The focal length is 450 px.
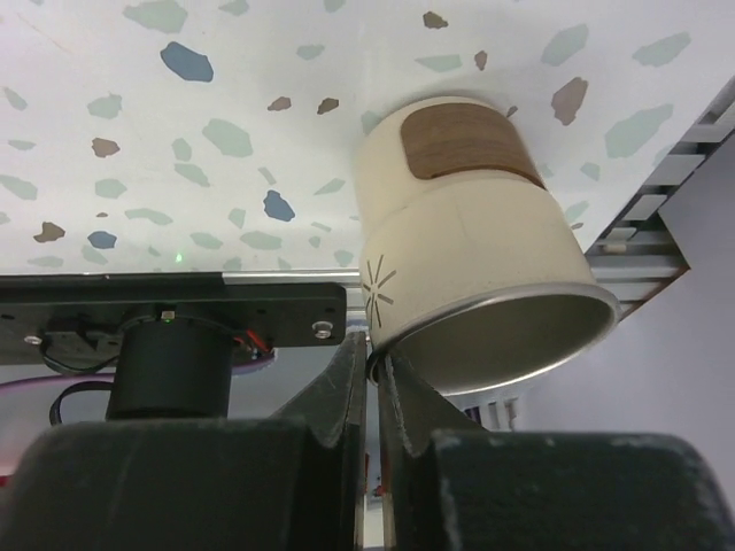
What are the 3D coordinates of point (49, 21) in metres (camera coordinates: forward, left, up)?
(0.128, 0.093, 0.075)

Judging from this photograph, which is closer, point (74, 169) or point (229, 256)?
point (74, 169)

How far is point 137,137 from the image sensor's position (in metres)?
0.165

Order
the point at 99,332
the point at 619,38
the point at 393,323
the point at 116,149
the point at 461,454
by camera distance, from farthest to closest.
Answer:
the point at 99,332
the point at 116,149
the point at 619,38
the point at 393,323
the point at 461,454

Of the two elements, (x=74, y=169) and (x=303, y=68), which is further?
(x=74, y=169)

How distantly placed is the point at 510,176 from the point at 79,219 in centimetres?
18.7

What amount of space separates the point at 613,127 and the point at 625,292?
0.509ft

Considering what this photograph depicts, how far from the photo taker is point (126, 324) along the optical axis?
0.249m

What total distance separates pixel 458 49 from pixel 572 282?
3.36 inches

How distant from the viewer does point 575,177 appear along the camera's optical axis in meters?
0.202

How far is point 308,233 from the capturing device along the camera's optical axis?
0.224 meters

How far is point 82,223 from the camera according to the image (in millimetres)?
204

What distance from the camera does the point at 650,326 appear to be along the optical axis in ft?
0.965

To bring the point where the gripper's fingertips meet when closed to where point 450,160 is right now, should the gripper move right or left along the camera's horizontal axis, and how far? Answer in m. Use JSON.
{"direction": "right", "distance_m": 0.023}

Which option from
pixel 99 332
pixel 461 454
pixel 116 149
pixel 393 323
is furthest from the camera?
pixel 99 332

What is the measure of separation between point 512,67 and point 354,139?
0.062 metres

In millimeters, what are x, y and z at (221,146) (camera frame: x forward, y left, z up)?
(172, 59, 52)

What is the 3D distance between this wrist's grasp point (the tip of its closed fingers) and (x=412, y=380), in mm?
52

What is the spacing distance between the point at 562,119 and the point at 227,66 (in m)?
0.123

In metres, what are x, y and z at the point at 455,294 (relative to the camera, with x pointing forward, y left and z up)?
(0.109, -0.019, -0.003)

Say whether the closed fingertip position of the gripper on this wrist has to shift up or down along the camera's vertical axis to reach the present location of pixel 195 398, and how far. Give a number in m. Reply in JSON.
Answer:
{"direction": "down", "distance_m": 0.044}

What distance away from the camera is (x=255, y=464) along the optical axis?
1.24 inches

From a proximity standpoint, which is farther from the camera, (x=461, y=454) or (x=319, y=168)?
(x=319, y=168)

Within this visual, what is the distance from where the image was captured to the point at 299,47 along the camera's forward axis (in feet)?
0.460

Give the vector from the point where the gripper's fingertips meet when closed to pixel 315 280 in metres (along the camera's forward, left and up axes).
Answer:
(0.114, 0.034, 0.019)

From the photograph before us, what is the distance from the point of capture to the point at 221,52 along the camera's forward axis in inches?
5.49

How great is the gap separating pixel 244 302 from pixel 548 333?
0.566ft
